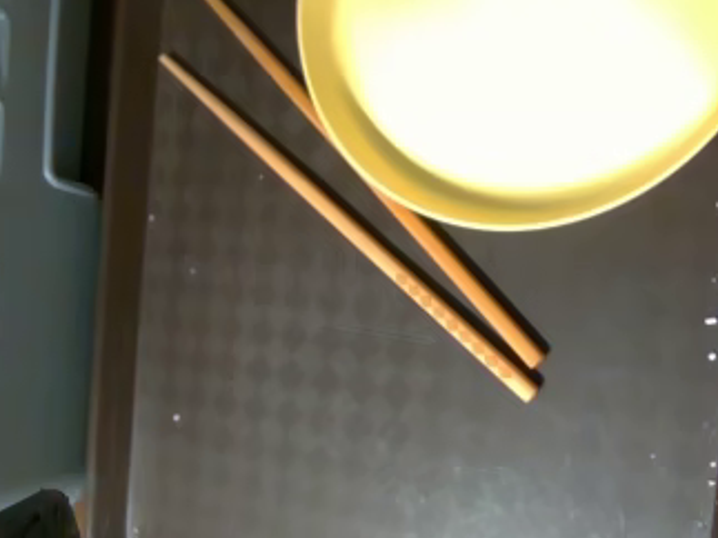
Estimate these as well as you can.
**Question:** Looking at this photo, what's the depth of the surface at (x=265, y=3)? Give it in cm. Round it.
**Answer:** about 34 cm

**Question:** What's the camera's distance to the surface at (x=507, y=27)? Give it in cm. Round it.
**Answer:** about 28 cm

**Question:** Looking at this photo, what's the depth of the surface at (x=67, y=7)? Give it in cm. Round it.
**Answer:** about 36 cm

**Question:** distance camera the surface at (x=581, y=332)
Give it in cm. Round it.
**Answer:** about 26 cm

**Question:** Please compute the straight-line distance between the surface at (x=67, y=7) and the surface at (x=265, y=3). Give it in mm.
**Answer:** about 101 mm

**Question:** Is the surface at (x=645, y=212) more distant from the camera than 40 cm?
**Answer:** no

